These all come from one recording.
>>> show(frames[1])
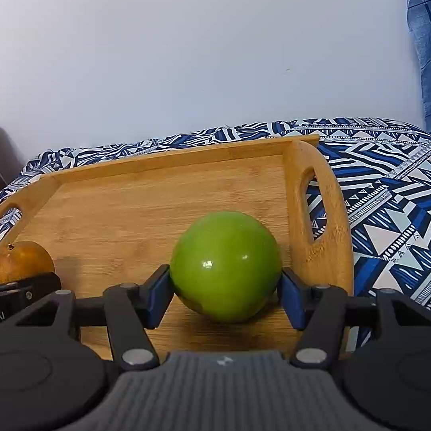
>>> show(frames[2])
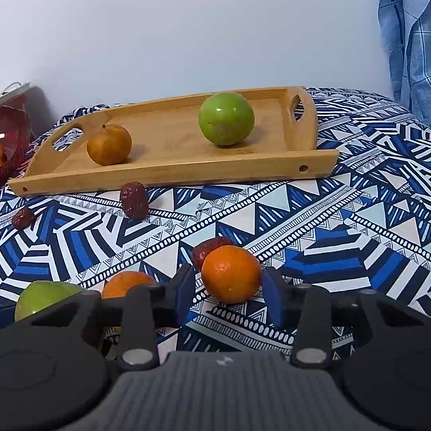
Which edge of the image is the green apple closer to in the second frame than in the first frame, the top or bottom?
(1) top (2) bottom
1
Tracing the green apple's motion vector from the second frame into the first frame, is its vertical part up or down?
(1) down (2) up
1
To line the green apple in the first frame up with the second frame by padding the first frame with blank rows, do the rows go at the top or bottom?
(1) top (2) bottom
2
